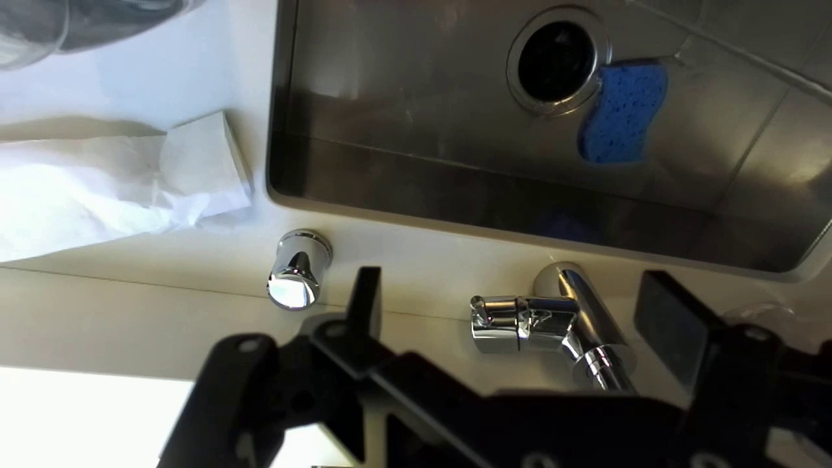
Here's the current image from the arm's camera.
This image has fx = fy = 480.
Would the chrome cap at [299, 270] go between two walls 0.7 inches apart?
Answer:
no
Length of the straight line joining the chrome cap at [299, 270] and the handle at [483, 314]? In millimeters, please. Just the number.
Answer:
151
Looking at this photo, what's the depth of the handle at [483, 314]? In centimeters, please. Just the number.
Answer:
38.8
